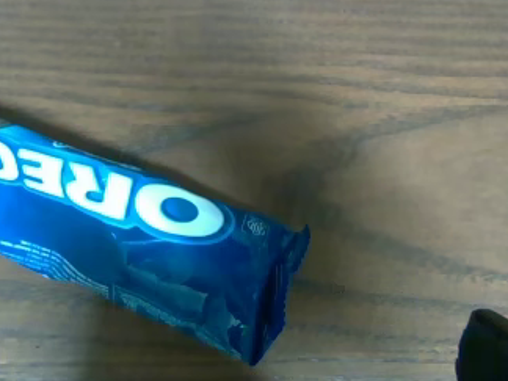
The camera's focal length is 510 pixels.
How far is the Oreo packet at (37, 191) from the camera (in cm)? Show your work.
Real size ~ 4.3 cm
Edge pixels: (10, 258), (58, 142)
Apparent size = sqrt((58 - 10)**2 + (258 - 142)**2) = 126 px
Distance from the camera = focal length * real size / apparent size = 510 * 4.3 / 126 = 17.4 cm
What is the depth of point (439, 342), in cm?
18.6
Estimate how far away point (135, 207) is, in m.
0.163
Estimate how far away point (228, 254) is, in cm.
16.0
